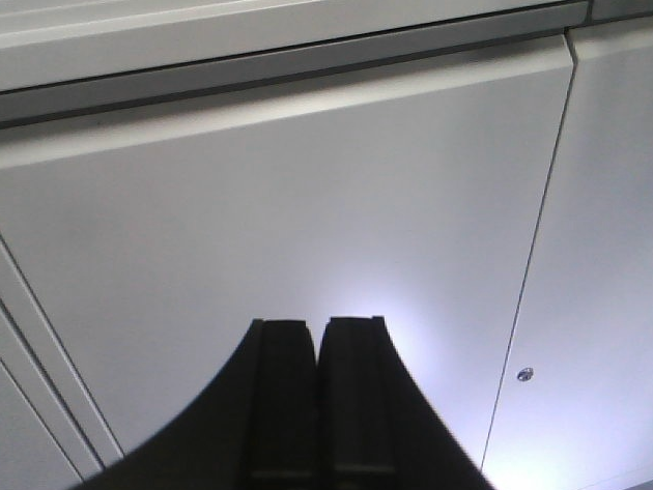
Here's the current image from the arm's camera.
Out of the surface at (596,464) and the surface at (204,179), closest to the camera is the surface at (204,179).
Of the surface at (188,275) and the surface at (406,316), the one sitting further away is the surface at (406,316).
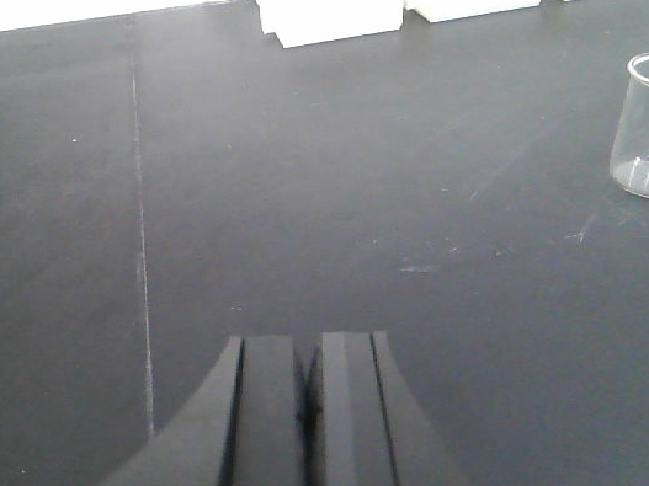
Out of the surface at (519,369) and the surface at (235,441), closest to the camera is the surface at (235,441).
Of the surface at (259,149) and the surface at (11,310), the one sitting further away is the surface at (259,149).
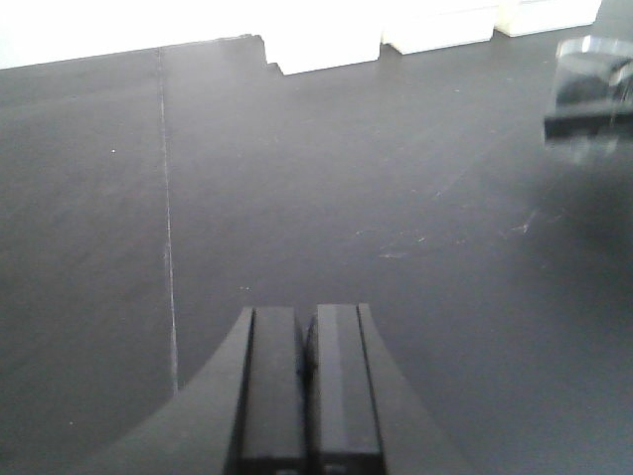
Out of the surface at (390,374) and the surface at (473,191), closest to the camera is the surface at (390,374).
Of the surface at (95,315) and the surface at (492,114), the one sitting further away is the surface at (492,114).
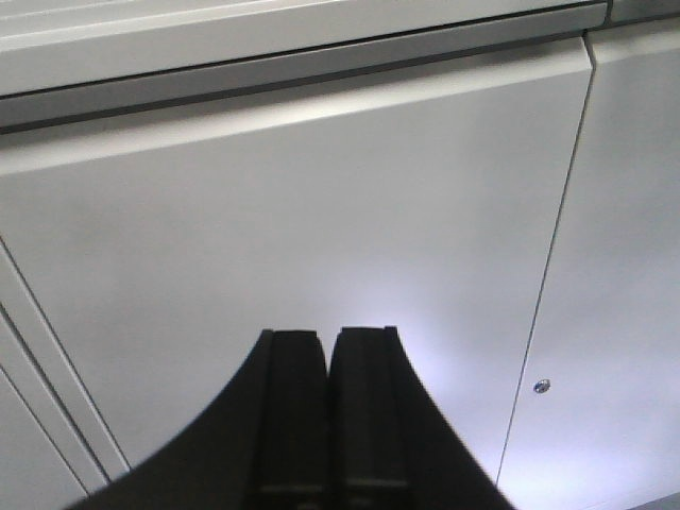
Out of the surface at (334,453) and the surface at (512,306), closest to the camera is the surface at (334,453).
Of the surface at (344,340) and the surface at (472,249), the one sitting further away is the surface at (472,249).
